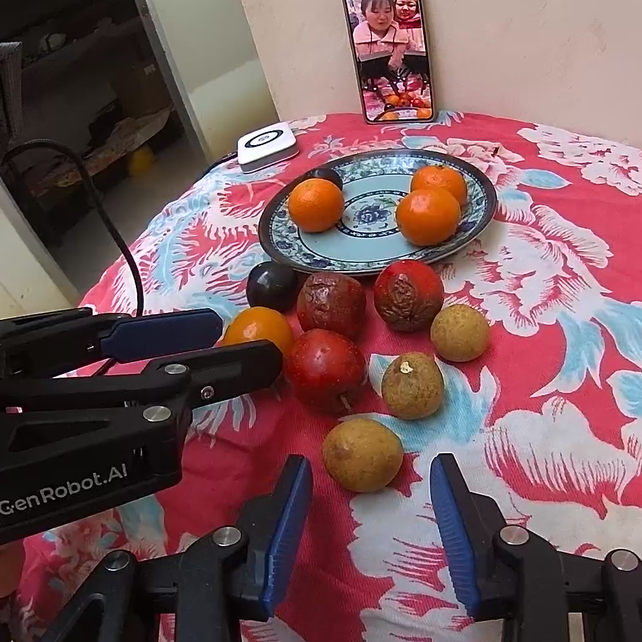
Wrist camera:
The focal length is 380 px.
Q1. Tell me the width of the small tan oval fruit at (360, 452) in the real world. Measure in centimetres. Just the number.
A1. 2.6

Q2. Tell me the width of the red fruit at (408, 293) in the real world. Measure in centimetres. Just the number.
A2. 2.9

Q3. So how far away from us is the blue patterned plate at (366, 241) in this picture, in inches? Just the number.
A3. 8.3

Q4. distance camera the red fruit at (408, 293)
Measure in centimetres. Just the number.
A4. 14.9

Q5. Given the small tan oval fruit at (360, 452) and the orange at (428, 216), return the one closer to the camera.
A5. small tan oval fruit

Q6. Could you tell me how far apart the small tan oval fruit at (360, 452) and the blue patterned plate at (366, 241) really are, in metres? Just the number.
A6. 0.137

